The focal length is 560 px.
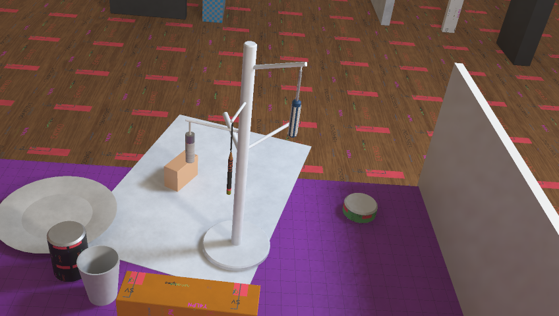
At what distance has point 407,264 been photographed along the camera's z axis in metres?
1.291

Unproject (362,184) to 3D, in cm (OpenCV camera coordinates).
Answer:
(22.5, 7.3, 152.2)

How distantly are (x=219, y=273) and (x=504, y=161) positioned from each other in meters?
0.624

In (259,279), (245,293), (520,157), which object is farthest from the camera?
(259,279)

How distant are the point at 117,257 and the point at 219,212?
0.325 meters

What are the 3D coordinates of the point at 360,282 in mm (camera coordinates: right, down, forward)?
(179, 274, 1234)

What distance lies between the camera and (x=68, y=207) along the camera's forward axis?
1.331 metres

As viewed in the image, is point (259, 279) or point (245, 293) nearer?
point (245, 293)

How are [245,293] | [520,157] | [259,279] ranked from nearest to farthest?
[245,293] → [520,157] → [259,279]

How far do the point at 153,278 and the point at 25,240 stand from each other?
56.7 cm

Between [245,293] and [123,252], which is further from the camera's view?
[123,252]

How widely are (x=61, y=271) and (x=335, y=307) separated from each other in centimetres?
56.6

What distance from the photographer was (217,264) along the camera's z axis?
1223 mm

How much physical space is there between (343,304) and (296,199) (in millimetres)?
344

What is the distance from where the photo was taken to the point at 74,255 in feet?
3.664

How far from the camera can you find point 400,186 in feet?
5.025

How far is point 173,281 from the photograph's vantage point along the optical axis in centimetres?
79.6

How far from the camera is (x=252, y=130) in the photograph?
290.0 centimetres

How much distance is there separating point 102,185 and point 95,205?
6.6cm

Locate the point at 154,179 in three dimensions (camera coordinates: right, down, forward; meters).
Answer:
(-0.324, 0.056, 1.453)

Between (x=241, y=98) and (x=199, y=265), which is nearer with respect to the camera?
(x=241, y=98)

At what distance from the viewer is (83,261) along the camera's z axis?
109.6cm

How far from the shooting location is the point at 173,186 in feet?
4.651
